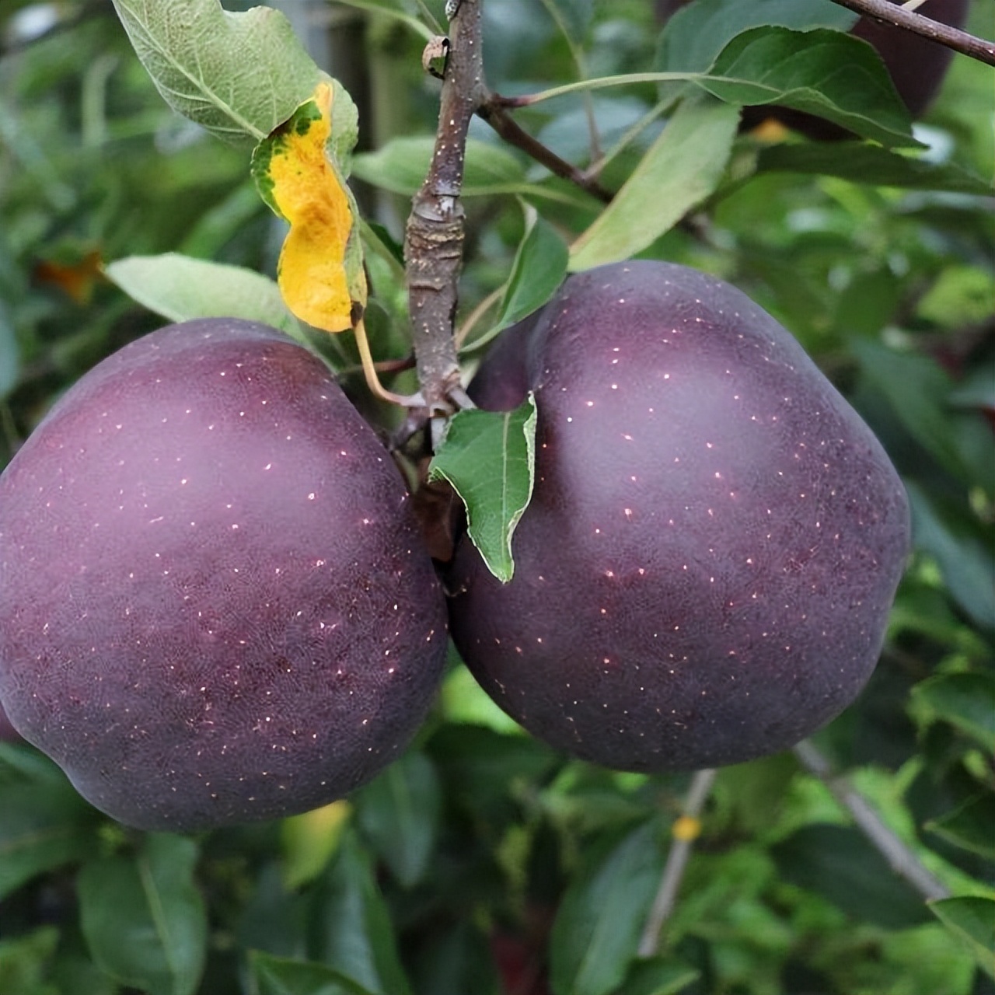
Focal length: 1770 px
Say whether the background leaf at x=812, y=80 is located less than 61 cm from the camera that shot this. yes
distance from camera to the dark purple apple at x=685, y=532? 28.3 cm
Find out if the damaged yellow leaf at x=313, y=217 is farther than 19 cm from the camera yes
